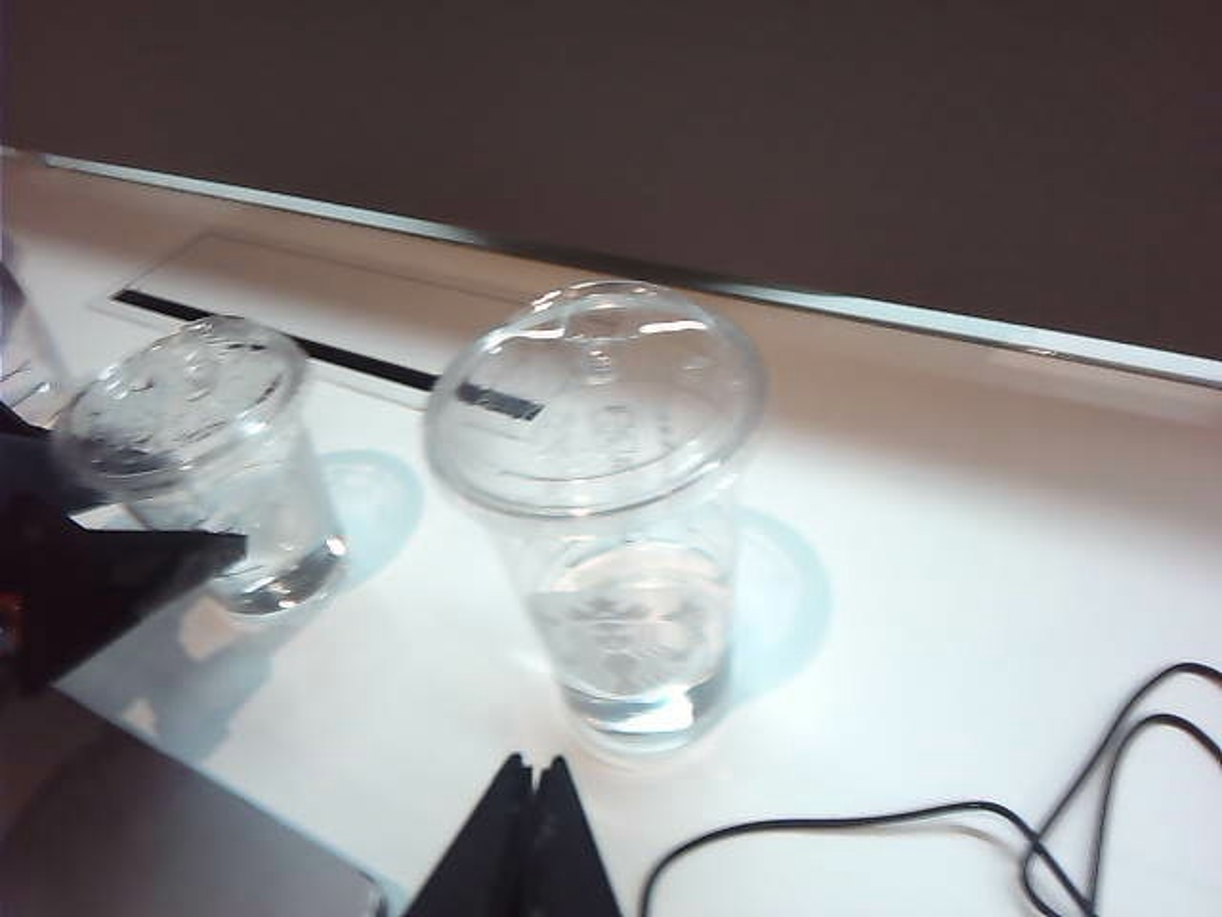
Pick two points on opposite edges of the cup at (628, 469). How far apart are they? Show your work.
Real span ≈ 13.0 cm
Edges: (533, 304), (728, 644)
Apparent span = sqrt((728 - 533)^2 + (644 - 304)^2) = 392 px
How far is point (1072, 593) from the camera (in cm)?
34.1
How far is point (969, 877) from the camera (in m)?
0.27
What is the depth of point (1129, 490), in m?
0.37
